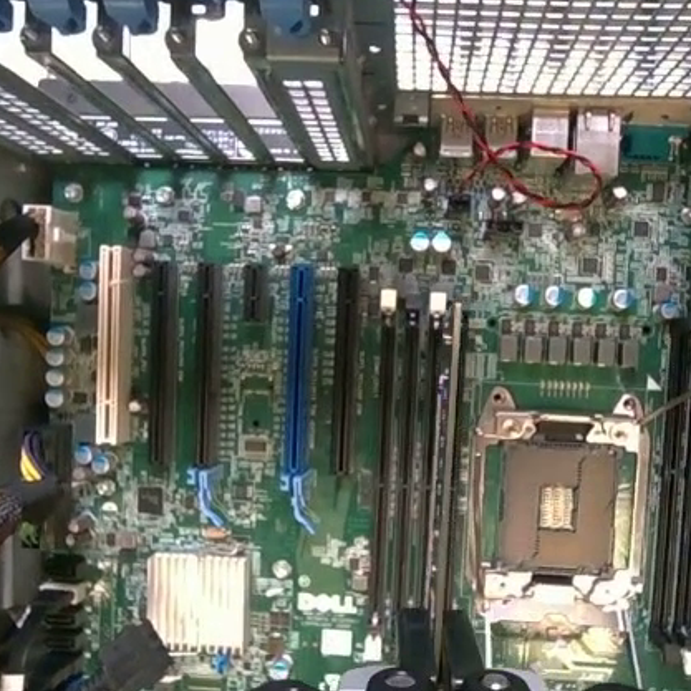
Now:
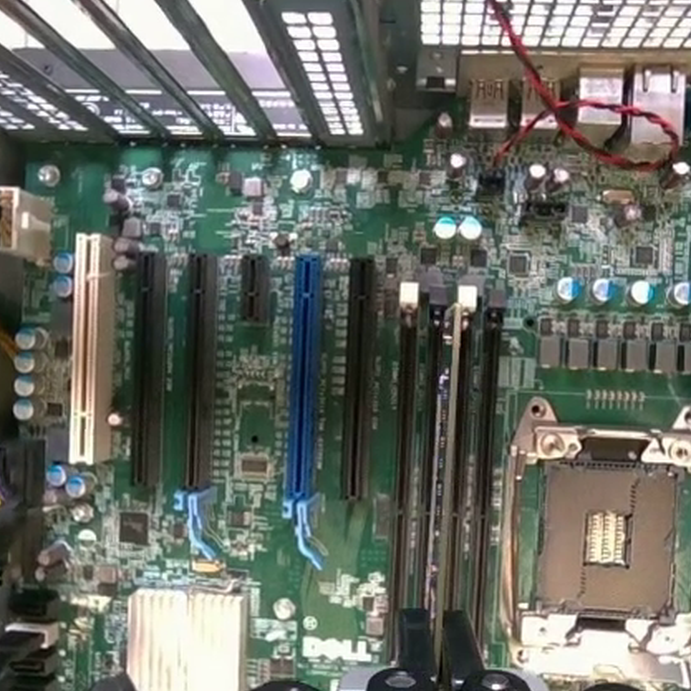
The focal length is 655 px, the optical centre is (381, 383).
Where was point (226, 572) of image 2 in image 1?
[231, 538]
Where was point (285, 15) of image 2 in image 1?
[286, 82]
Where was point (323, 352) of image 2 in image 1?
[315, 347]
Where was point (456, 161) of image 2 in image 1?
[429, 185]
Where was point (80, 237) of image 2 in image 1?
[103, 248]
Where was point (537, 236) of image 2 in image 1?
[499, 248]
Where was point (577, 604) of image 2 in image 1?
[532, 562]
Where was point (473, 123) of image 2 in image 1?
[443, 152]
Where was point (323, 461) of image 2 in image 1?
[315, 442]
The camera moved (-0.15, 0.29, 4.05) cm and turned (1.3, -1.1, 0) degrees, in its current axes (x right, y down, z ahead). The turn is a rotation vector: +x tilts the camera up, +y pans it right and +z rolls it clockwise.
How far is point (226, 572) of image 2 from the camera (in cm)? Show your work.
Match in image 1: (231, 538)
Lens distortion: small
With the camera's turn undone = (231, 538) rotated by (-1.3, 1.1, 0) degrees = (243, 553)
Shift in y = 553 - 572 = -19 px
Pixels from centre = 553 - 383 = 170 px
Depth = (focal length × move down - pixels from centre × move ahead) / shift = (655 × 0.29 - 170 × 4.05) / (-19) = (189.95 - 688.5) / (-19) = -498.55 / (-19) = 26.2 cm
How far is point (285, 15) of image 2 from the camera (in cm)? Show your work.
Match in image 1: (286, 82)
Lens distortion: small
With the camera's turn undone = (286, 82) rotated by (-1.3, 1.1, 0) degrees = (300, 101)
Shift in y = 101 - 15 = 86 px
Pixels from centre = 101 - 383 = -282 px
Depth = (focal length × move down - pixels from centre × move ahead) / shift = (655 × 0.29 - (-282) × 4.05) / 86 = (189.95 - (-1142.1)) / 86 = 1332.05 / 86 = 15.5 cm
